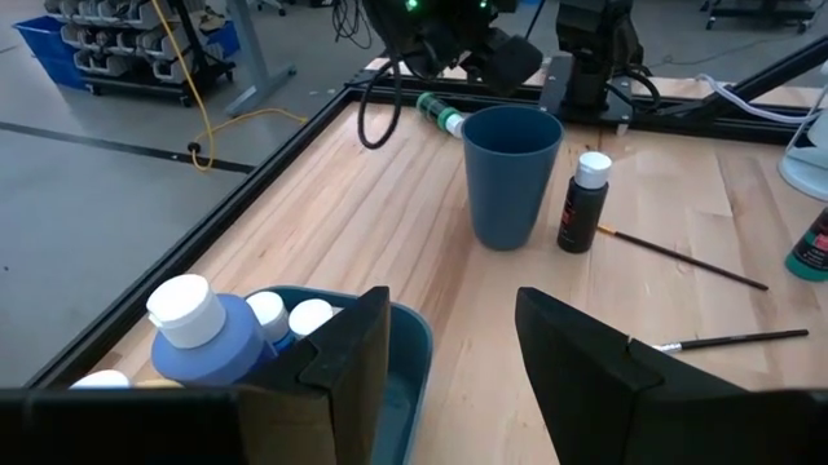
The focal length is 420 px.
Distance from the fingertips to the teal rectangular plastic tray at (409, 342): nineteen centimetres.
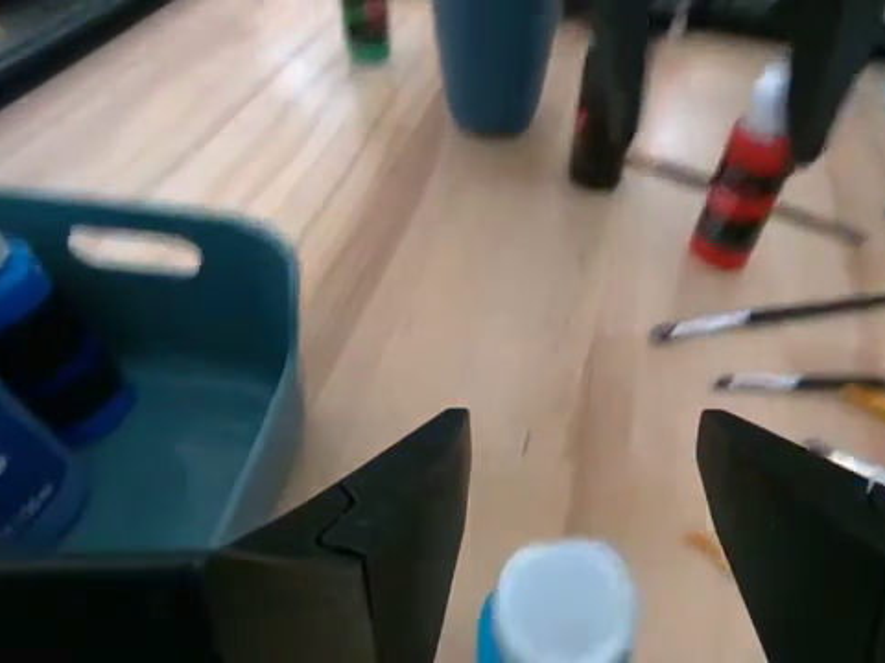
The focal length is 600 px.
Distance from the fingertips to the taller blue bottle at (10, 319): nineteen centimetres.
